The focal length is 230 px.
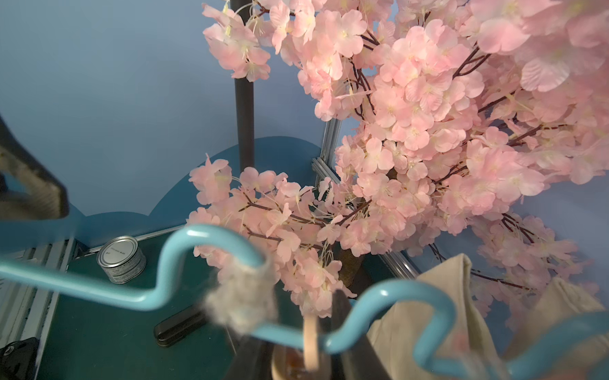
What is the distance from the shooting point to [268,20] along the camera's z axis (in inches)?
8.52

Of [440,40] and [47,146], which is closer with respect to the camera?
[440,40]

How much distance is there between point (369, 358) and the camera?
66 mm

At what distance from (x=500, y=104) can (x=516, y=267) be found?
0.699 ft

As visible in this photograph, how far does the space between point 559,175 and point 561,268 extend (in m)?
0.168

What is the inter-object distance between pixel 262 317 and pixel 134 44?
1.776 ft

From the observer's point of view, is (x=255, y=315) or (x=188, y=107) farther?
(x=188, y=107)

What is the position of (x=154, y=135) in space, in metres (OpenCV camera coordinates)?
(-0.349, -0.118, 0.520)

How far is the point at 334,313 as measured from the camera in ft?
0.277

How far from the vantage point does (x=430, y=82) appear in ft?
0.734

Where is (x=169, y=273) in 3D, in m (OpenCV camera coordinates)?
(-0.041, 0.023, 0.070)

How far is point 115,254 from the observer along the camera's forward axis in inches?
20.09

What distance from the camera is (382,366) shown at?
0.212 feet

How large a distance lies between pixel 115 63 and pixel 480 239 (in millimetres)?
695

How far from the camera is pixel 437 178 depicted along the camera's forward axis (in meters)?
0.287

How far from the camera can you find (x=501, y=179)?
0.778 feet

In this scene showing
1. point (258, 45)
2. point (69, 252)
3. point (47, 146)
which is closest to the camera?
point (258, 45)

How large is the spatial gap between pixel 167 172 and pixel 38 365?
15.34 inches

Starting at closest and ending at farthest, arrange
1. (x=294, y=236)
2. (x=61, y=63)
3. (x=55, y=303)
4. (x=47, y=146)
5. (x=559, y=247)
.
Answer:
1. (x=294, y=236)
2. (x=559, y=247)
3. (x=61, y=63)
4. (x=47, y=146)
5. (x=55, y=303)

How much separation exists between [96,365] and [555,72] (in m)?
0.711

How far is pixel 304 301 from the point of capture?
29.9 cm

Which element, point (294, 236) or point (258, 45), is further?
point (294, 236)

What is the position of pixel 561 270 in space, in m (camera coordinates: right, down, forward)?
(0.324, 0.094, 0.304)
